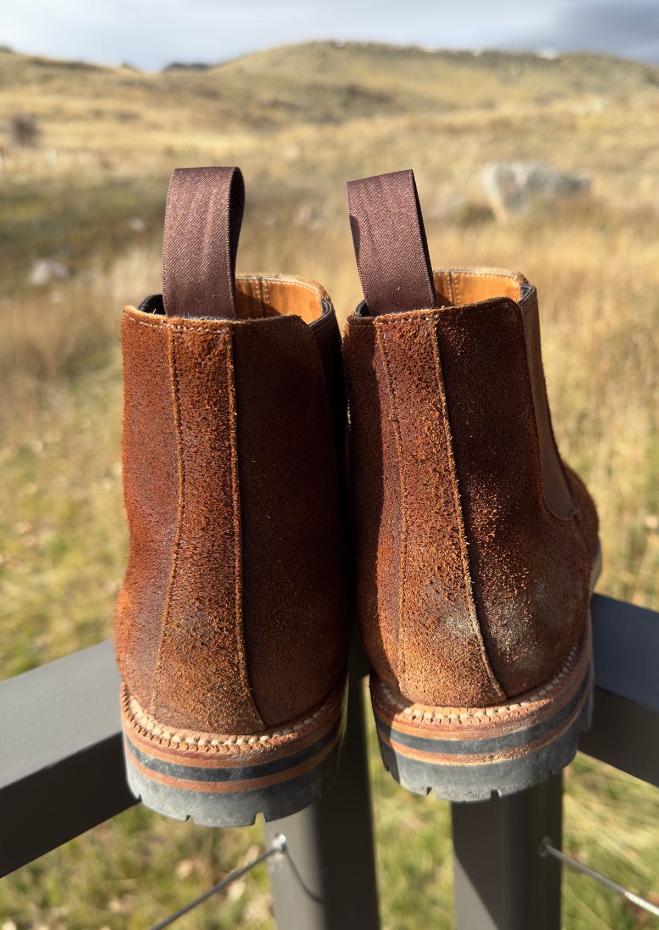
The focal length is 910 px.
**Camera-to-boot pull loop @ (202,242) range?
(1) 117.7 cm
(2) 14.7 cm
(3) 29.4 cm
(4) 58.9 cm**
3

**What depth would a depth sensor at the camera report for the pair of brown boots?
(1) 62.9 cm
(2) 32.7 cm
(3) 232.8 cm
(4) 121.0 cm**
2

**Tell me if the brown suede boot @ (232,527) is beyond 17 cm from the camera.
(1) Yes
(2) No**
1

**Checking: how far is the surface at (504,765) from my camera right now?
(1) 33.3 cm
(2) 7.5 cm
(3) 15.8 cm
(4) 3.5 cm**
1

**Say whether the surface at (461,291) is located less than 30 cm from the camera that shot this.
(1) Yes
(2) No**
2

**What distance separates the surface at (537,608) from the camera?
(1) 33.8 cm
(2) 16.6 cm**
1

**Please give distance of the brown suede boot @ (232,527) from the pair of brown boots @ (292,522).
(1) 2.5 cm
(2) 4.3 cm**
1

